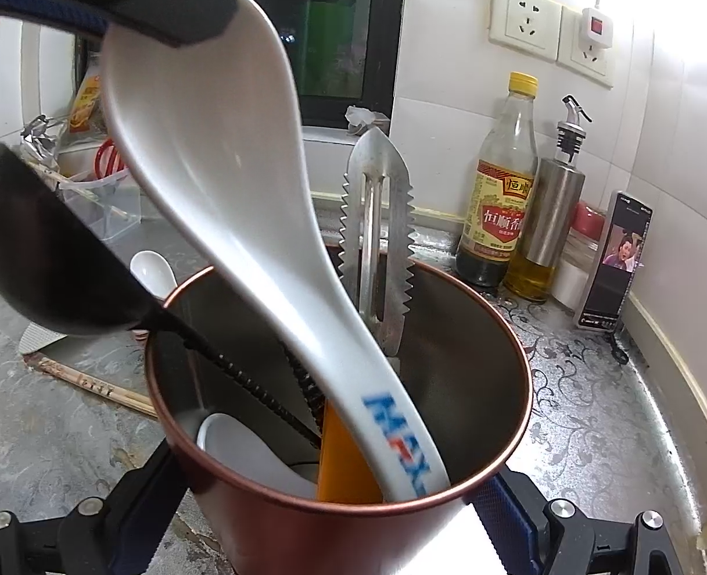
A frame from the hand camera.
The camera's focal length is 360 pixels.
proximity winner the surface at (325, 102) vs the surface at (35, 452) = surface at (35, 452)
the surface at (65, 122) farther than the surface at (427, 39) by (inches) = 4
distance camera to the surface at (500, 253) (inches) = 15
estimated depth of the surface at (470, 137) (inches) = 16
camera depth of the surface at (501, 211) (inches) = 14
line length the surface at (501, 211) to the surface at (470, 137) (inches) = 4
